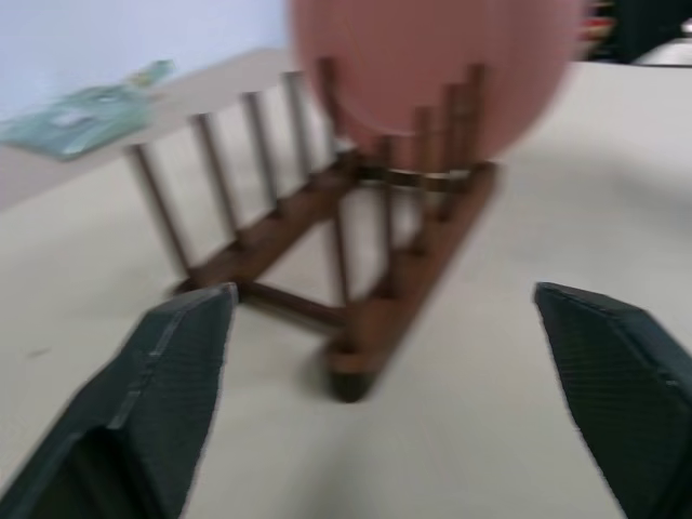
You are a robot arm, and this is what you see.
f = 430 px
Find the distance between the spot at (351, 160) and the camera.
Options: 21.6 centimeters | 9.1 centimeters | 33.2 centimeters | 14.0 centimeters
33.2 centimeters
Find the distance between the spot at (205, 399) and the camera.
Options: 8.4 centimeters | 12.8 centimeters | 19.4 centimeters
8.4 centimeters
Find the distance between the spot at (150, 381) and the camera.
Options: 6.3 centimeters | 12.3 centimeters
6.3 centimeters
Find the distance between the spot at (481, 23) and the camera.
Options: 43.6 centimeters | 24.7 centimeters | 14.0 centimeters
24.7 centimeters
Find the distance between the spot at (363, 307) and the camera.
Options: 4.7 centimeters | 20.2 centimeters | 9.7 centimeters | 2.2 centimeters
20.2 centimeters
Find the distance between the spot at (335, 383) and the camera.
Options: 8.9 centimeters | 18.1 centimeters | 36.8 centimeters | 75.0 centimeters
18.1 centimeters
